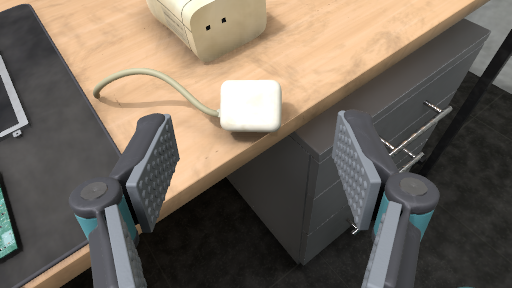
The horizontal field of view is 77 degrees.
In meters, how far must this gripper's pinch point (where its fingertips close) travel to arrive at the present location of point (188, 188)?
0.148

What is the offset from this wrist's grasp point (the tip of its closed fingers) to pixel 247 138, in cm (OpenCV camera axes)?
(-0.7, -0.6, 15.5)

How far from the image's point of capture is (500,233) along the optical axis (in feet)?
3.139

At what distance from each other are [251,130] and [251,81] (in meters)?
0.041

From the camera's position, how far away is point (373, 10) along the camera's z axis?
1.281 ft

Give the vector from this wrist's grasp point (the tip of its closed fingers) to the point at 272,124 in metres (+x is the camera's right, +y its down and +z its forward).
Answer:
(0.014, -0.018, 0.132)

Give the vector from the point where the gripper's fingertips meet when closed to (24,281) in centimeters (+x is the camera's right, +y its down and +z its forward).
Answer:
(-16.2, 9.5, 9.1)

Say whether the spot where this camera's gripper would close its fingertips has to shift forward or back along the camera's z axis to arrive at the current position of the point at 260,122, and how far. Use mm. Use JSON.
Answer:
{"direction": "forward", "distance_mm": 133}

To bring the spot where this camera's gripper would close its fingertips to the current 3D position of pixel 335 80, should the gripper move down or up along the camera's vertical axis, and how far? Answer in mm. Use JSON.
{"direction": "up", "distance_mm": 65}

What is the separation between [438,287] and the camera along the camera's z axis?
88.5 centimetres

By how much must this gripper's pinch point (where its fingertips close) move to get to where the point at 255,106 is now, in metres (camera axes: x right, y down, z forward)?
(0.000, -0.033, 0.133)

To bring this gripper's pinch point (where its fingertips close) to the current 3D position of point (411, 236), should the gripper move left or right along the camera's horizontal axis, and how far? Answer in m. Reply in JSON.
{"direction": "right", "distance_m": 0.044}

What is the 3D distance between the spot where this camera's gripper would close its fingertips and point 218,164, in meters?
0.145

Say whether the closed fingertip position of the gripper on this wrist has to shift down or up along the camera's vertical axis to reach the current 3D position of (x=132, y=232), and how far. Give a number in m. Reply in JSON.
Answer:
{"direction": "down", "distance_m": 0.028}

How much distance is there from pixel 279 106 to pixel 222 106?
4.8 centimetres

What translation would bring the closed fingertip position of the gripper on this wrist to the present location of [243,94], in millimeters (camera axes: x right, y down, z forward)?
(-10, -43, 134)

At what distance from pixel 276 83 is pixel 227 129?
56 millimetres

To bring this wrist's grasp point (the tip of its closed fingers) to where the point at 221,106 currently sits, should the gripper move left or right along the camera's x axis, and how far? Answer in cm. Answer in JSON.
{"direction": "left", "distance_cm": 2.9}

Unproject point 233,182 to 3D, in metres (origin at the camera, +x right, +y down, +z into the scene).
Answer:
(-0.075, 0.129, 1.083)

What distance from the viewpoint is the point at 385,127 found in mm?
558
